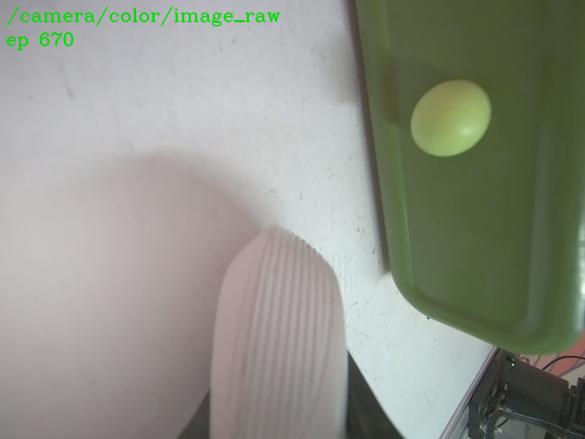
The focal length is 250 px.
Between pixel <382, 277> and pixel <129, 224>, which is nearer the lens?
That's pixel <129, 224>.

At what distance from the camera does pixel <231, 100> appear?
The depth is 7.8 cm.

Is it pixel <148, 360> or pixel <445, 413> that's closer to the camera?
Pixel <148, 360>.

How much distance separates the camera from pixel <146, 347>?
Its depth is about 7.5 cm.

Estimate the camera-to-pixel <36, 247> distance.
5.6 cm or so.

